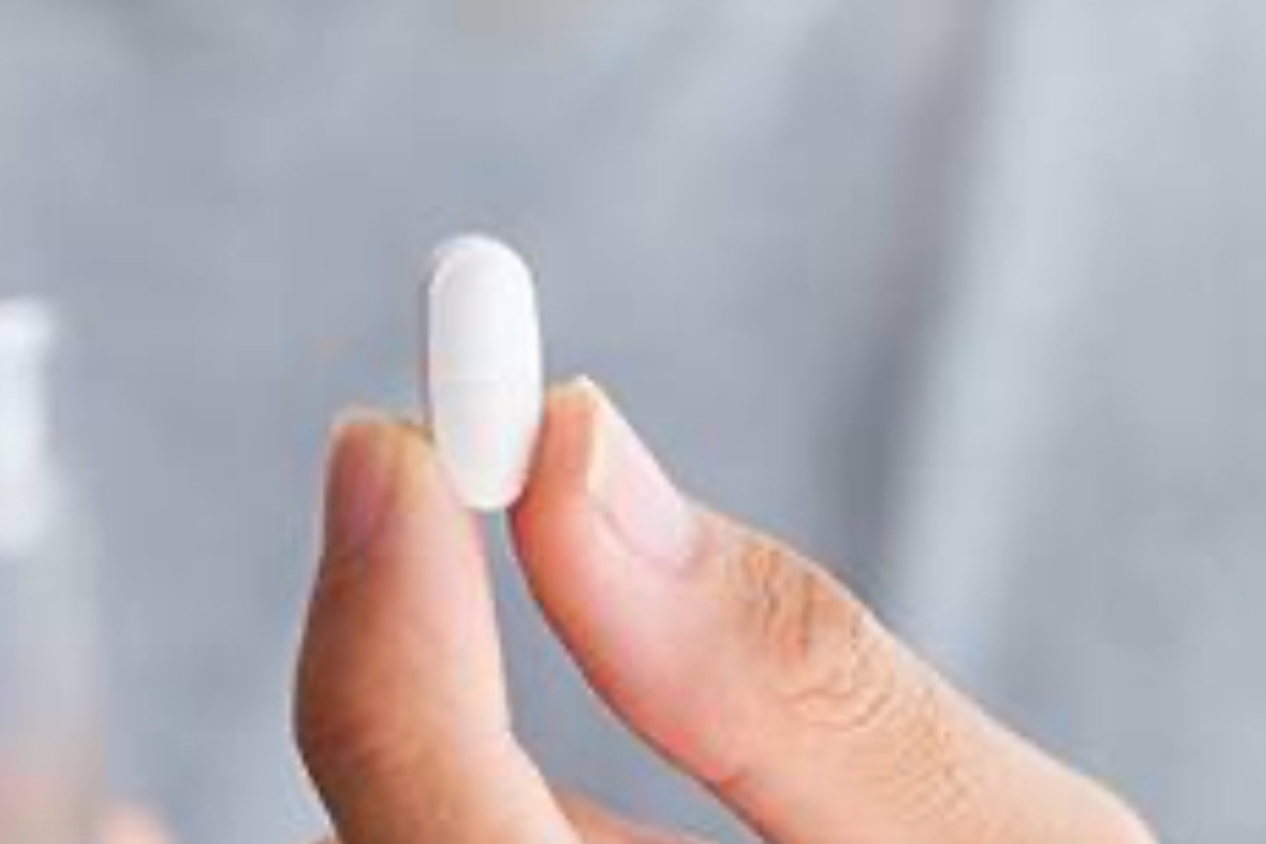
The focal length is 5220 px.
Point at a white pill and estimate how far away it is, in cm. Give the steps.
Location: (482, 369)
Edge pixels: (477, 236), (491, 511)
Span in the image = √((491 − 477)² + (511 − 236)²) = 275 px
True span ≈ 1.9 cm
Depth = focal length × true span / span in the image = 5220 × 1.9 / 275 = 36.1 cm
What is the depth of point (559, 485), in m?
0.360
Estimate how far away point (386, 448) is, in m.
0.354
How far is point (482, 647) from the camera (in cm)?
35.6
